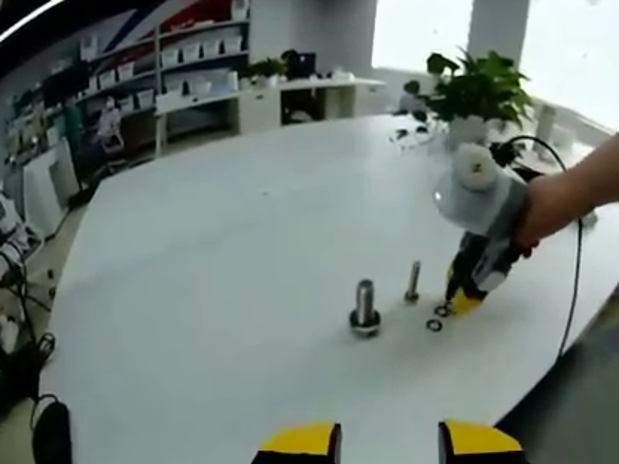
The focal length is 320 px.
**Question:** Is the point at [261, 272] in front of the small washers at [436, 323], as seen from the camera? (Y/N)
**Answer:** N.

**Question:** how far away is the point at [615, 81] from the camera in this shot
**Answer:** 129.8 cm.

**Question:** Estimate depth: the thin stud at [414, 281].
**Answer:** 36.5 cm.

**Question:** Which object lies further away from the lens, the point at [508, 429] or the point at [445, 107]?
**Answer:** The point at [445, 107].

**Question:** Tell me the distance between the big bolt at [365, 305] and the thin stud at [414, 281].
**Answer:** 8.6 cm.

